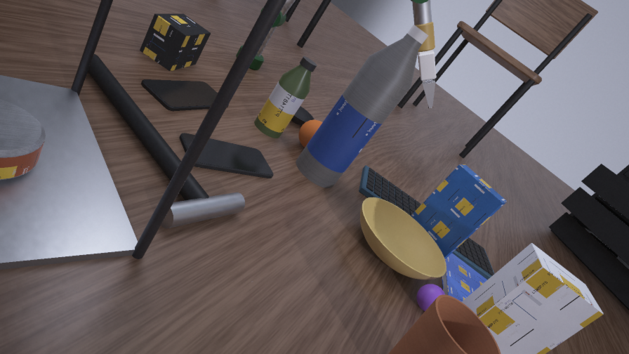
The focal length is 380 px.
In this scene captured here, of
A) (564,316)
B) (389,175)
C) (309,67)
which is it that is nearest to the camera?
(564,316)

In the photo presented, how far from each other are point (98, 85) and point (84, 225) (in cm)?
27.0

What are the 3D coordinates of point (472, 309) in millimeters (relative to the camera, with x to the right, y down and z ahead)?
(226, 189, 548)

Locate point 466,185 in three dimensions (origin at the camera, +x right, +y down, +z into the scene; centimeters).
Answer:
(27.1, 1.4, 68.2)

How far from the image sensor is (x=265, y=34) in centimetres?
26.7

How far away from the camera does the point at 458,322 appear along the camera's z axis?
426 mm

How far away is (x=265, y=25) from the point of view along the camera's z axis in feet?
0.860

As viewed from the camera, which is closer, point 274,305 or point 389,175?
point 274,305

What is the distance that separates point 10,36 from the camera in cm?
51.9

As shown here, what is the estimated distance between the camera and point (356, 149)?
0.681 m

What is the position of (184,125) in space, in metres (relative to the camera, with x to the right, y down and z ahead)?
(-0.203, -0.081, 0.601)

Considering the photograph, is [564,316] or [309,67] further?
[309,67]

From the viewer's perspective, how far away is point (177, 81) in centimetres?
68.4

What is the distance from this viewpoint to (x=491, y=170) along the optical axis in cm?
202.1

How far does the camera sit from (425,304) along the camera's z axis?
0.566 metres

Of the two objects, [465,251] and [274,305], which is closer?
[274,305]

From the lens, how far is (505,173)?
7.229 feet

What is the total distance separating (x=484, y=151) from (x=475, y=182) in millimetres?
1961

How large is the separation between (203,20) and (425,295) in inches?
37.61

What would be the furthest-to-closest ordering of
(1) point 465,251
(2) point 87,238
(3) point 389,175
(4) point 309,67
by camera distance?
(3) point 389,175, (1) point 465,251, (4) point 309,67, (2) point 87,238

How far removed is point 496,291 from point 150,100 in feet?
1.907

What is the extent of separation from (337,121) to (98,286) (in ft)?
1.455

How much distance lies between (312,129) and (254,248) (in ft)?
1.174
